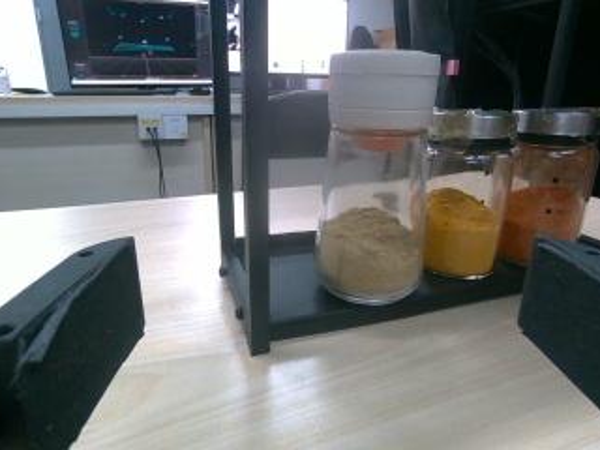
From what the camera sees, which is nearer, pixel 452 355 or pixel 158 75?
pixel 452 355

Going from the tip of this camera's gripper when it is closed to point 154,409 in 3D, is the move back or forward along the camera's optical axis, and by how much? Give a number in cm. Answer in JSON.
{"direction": "forward", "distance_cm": 8.0}

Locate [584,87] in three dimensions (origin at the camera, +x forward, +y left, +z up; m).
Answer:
(1.336, -0.921, 0.447)

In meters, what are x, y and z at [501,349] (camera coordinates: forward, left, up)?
(0.244, -0.120, -0.074)

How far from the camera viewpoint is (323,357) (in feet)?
0.770

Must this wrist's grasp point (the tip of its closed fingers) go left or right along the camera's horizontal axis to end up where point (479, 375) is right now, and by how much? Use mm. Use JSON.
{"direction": "right", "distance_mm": 89}

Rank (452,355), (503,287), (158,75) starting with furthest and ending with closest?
(158,75) > (503,287) > (452,355)

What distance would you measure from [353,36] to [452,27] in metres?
0.707

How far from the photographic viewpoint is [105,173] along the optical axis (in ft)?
4.915

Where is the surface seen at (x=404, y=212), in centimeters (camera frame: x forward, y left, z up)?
(25.5, -6.4, 0.8)

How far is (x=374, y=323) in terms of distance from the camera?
0.271 metres

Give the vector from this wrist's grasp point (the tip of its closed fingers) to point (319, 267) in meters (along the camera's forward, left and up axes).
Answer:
(0.167, -0.006, -0.021)

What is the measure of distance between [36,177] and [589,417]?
164.0cm

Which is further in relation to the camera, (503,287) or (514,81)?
(514,81)

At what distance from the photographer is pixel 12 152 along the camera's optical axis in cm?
136.0

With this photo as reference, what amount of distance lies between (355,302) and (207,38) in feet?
6.046

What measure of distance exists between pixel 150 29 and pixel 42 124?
0.649m

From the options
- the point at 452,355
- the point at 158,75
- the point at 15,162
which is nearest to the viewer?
the point at 452,355

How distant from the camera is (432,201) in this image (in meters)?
0.322

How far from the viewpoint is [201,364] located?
8.90 inches

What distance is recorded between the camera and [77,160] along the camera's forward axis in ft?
4.751

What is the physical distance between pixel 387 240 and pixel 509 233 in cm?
16.4

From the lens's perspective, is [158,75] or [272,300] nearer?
[272,300]

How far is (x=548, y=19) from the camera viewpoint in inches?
55.05

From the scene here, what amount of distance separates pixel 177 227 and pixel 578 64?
147.8cm

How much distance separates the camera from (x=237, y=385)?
210 millimetres

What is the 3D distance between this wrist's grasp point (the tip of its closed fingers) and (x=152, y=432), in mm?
131
